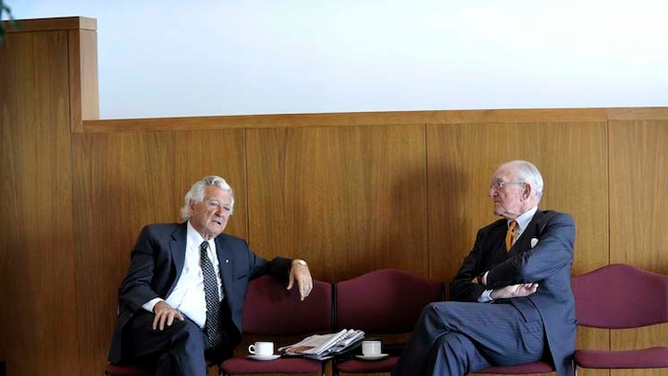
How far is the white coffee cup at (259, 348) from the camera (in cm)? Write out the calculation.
Endpoints: (248, 349), (274, 349)
Physical span ≈ 13.8 cm
Span in the image = 274 − 248 = 26 px
Focal length ≈ 840 px
Distance = focal length × physical span / span in the image = 840 × 13.8 / 26 = 445.8 cm
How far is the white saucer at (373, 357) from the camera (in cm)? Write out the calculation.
Endpoints: (354, 356), (388, 355)
Physical span ≈ 17.7 cm
Span in the image = √((388 − 354)² + (356 − 355)²) = 34 px
Distance = focal length × physical span / span in the image = 840 × 17.7 / 34 = 437.3 cm
